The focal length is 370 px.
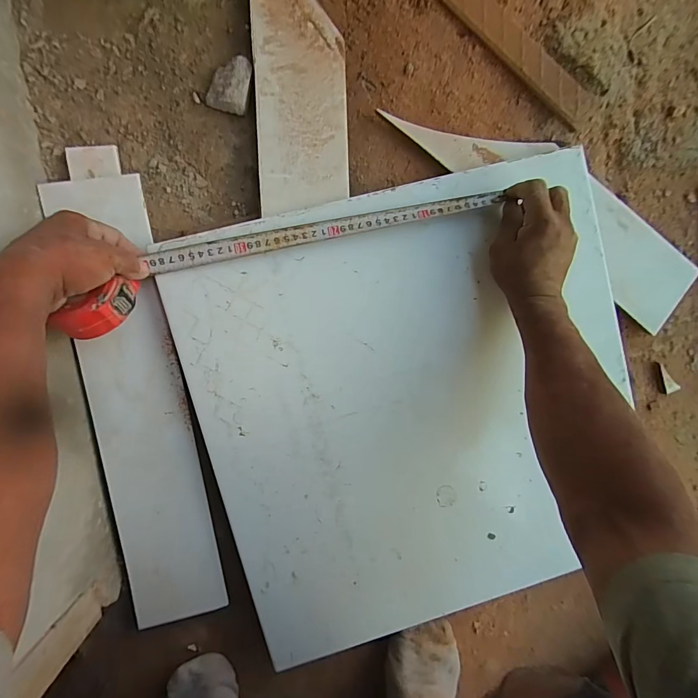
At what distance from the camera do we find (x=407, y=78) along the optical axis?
43.4 centimetres

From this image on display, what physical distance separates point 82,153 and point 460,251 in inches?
16.64

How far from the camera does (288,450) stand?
412 mm

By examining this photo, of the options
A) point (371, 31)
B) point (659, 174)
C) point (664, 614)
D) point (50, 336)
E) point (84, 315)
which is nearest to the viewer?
point (664, 614)

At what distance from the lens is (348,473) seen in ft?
1.38

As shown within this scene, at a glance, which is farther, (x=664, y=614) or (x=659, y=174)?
(x=659, y=174)

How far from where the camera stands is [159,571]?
0.42 meters

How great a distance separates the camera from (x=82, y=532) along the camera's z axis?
0.38 meters

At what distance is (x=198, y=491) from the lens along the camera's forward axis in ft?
1.39

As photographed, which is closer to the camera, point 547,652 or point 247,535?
point 247,535

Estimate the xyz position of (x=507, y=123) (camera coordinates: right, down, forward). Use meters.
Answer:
(0.191, -0.272, 0.448)

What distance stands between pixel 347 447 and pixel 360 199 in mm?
274

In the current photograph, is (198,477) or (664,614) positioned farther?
(198,477)

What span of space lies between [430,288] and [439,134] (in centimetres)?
18.1

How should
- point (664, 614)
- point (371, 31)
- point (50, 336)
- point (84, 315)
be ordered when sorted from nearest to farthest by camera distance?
point (664, 614) < point (84, 315) < point (50, 336) < point (371, 31)

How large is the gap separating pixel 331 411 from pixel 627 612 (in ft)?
0.92

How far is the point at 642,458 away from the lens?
0.27m

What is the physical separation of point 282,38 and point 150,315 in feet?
1.09

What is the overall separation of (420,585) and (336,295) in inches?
13.93

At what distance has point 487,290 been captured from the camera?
1.391ft

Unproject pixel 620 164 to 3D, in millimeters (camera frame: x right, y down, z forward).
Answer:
(341, -231, 467)

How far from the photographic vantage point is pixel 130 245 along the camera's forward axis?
37.4 cm

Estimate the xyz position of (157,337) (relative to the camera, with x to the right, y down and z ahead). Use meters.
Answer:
(-0.209, -0.013, 0.407)
